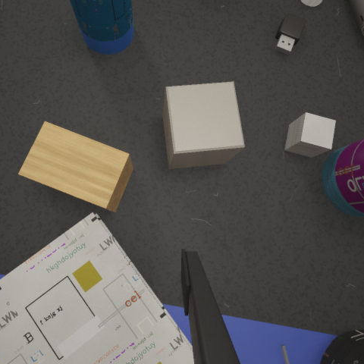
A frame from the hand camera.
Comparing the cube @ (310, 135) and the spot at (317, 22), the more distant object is the spot at (317, 22).
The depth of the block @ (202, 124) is 158 millimeters.
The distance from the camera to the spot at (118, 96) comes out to 200 millimeters.
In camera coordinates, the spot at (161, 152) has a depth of 196 millimeters.
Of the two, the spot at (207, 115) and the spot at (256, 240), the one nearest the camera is the spot at (207, 115).
